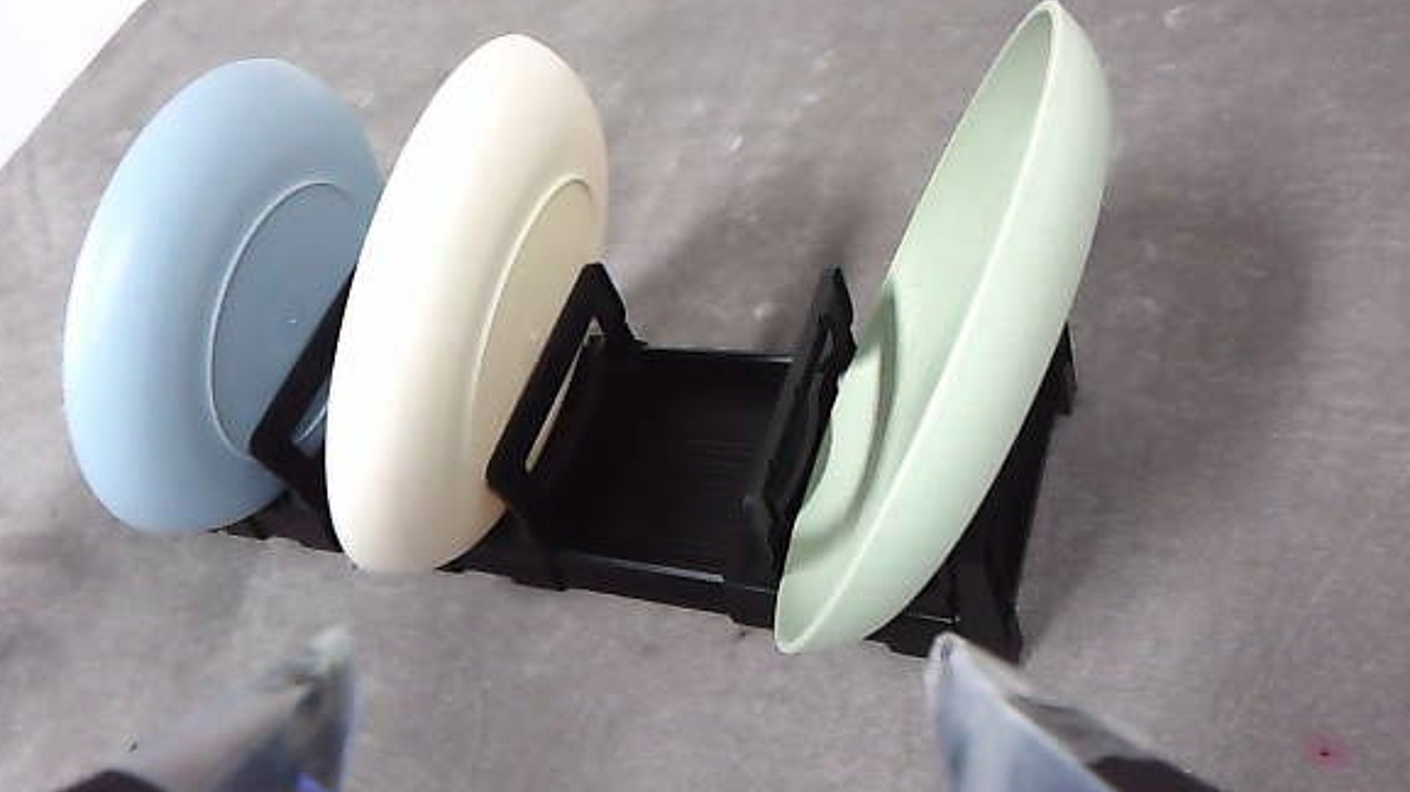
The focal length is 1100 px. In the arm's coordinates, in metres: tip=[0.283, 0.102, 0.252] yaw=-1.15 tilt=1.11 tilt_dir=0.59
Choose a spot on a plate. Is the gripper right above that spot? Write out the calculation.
Plate: at (939, 385)
Going straight down, the gripper lands: below the picture
Error right in the picture ≈ 0.044 m
Error up in the picture ≈ 0.102 m
Picture right, in the arm's axes = (cos(yaw), sin(yaw)) = (cos(-1.15), sin(-1.15)) = (0.408, -0.913)
Picture up, in the arm's axes = (-sin(yaw), cos(yaw)) = (0.913, 0.408)
Move = error right × picture right + error up × picture up = 0.044 × (0.408, -0.913) + 0.102 × (0.913, 0.408) = (0.111, 0.001) m
Target = tip + move = (0.283, 0.102) + (0.111, 0.001) = (0.394, 0.103) m
Distance to move = √(0.111² + 0.001²) = 0.111 m
Lined up (within 0.02 m)? 0.111 ≥ 0.02, so no
